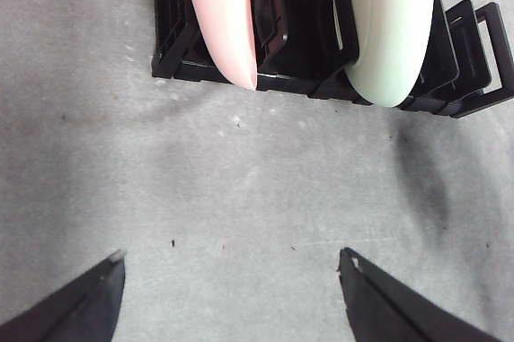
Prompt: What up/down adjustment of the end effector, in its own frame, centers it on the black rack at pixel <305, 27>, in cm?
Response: 5.7 centimetres up

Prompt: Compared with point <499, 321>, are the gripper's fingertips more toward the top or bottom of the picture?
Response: top

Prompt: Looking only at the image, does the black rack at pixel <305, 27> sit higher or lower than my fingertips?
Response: higher

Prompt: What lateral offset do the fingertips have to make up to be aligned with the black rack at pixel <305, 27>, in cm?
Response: 7.1 centimetres to the right

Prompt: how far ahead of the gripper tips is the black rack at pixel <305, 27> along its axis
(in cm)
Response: ~32.9 centimetres

